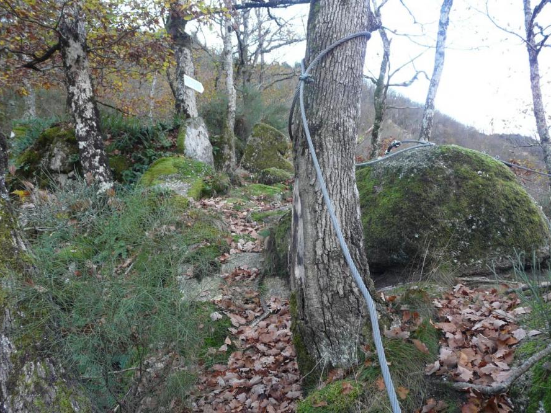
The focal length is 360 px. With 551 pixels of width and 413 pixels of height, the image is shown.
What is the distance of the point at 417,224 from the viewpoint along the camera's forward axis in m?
4.48

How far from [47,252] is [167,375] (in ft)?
5.22

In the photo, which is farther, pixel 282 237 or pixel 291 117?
pixel 282 237

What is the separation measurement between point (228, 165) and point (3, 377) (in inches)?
320

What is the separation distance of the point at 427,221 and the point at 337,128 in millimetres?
2167

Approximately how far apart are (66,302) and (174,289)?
0.87 meters

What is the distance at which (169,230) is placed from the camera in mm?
4131

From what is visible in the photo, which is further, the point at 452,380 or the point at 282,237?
the point at 282,237

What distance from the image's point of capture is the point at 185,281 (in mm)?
3756

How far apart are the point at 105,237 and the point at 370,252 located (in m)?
3.09

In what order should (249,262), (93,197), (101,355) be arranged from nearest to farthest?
1. (101,355)
2. (93,197)
3. (249,262)

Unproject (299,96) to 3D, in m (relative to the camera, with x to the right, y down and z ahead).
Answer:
(0.21, -0.96, 3.11)

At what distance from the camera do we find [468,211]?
4475 mm

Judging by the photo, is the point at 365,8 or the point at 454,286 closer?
the point at 365,8

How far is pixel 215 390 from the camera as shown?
3.62 meters

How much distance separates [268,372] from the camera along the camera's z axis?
368cm

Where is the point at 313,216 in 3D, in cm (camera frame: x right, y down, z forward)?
(32, 8, 299)

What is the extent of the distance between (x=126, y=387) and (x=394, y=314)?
7.93 feet

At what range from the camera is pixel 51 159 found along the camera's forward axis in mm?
9084

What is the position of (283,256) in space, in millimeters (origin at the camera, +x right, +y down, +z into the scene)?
(121, 707, 5081)

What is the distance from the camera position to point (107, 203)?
4204 mm

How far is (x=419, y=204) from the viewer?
4565 millimetres

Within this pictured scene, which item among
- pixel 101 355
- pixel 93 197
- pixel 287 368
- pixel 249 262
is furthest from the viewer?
pixel 249 262
